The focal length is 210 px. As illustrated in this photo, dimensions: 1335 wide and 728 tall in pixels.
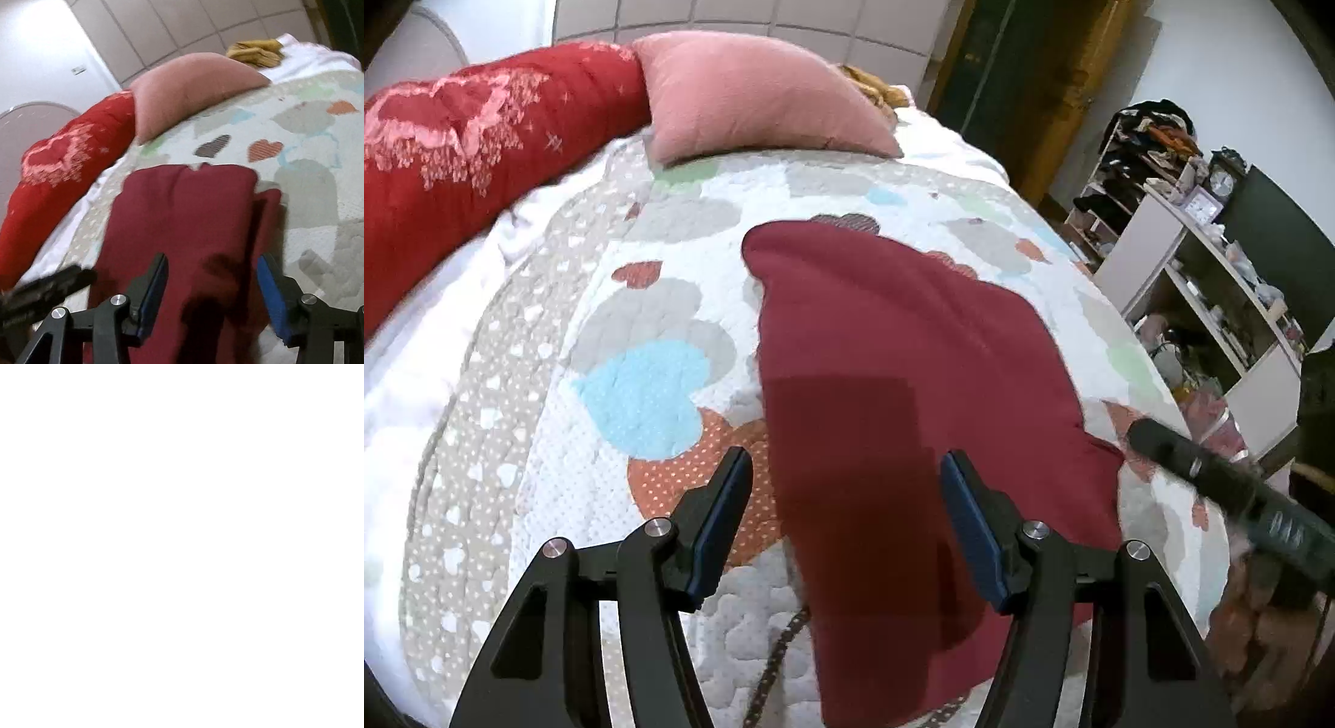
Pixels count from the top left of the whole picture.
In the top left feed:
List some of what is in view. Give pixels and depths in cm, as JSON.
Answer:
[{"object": "pink pillow", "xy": [187, 88], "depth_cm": 54.7}, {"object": "folded maroon garment", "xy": [187, 236], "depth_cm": 18.7}, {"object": "heart-patterned quilt", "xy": [363, 167], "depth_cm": 18.9}]

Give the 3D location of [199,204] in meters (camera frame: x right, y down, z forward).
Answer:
(0.017, 0.022, 0.208)

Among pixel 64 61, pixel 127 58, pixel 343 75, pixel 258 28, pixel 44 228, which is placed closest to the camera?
pixel 343 75

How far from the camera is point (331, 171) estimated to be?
8.50 inches

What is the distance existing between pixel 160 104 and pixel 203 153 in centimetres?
23.4

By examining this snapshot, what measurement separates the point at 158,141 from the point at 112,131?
234 millimetres

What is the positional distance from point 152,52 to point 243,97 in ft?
6.162

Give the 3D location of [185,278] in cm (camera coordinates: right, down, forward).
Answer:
(0.2, 7.3, 15.1)

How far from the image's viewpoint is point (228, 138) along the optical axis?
0.408 meters

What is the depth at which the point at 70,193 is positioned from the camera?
585 millimetres

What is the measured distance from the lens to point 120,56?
2041 mm

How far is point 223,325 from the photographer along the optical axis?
0.430 ft

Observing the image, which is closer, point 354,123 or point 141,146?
point 354,123

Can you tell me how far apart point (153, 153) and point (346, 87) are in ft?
1.638

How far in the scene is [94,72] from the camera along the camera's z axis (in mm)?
2003

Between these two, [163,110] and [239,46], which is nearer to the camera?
[163,110]

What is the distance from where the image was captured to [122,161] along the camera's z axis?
0.648 meters

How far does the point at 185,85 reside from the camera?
1.793ft
